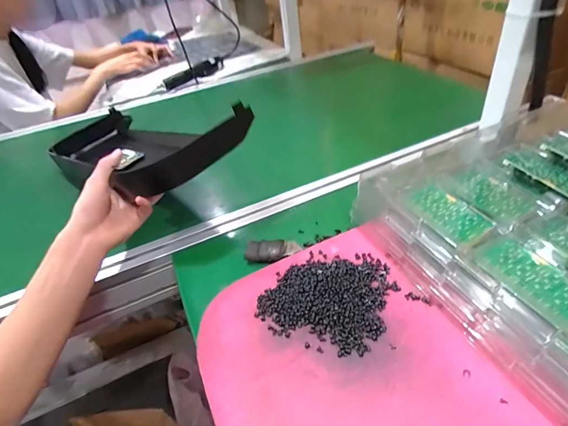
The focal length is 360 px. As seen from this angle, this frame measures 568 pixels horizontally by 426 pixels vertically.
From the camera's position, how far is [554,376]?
0.287 metres

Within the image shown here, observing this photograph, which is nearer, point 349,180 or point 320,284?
point 320,284

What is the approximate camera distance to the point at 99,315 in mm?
526

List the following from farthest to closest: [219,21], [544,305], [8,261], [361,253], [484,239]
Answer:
[219,21]
[8,261]
[361,253]
[484,239]
[544,305]

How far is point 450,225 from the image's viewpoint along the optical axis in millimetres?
395

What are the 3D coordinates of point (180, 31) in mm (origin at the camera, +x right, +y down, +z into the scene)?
(-462, -811, 1633)

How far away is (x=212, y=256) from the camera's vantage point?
1.616 feet

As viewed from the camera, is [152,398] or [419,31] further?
[419,31]

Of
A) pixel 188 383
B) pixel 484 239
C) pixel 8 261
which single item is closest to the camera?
pixel 484 239

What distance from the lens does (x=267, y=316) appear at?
397 millimetres

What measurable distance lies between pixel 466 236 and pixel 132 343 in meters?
1.103

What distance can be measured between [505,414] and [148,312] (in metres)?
1.004

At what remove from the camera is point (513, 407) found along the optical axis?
297 mm

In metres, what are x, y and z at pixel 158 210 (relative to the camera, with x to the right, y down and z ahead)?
(-0.194, -0.004, 0.570)

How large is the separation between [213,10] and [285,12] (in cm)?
71.2

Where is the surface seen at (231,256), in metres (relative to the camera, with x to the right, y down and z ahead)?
(-0.070, 0.057, 0.483)

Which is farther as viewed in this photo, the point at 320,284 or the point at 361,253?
the point at 361,253

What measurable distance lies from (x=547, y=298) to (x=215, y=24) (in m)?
1.610

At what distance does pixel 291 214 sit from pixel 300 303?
0.574 ft

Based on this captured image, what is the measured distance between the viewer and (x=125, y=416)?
0.870 metres

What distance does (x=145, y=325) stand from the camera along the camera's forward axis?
3.662 feet

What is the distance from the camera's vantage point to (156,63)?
1.234m

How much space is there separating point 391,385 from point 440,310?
0.102m
